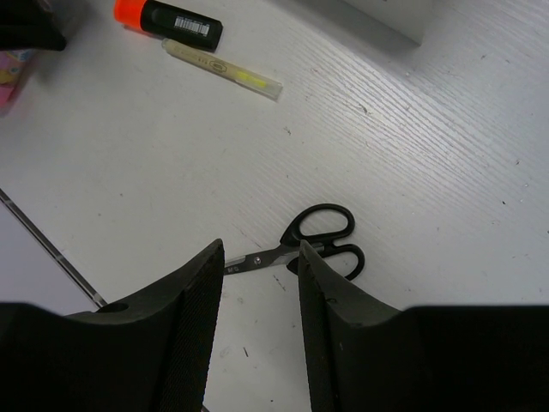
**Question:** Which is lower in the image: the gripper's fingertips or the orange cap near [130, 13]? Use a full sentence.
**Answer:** In the image, the gripper's fingertips appear lower than the orange cap near [130, 13].

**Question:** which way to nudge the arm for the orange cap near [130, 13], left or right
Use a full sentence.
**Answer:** Relative to the end effector, the orange cap near [130, 13] falls on the left.

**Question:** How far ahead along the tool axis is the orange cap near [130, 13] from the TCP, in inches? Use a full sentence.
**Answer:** Along the gripper's pointing direction, the orange cap near [130, 13] lies ahead of the fingertips by 9.5 in.

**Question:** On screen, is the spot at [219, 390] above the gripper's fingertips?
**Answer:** No.

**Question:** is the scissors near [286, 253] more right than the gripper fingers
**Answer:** yes

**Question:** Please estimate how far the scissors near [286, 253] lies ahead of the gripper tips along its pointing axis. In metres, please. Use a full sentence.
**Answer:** In the gripper's forward direction, the gap from the tips to the scissors near [286, 253] measures 0.066 m.

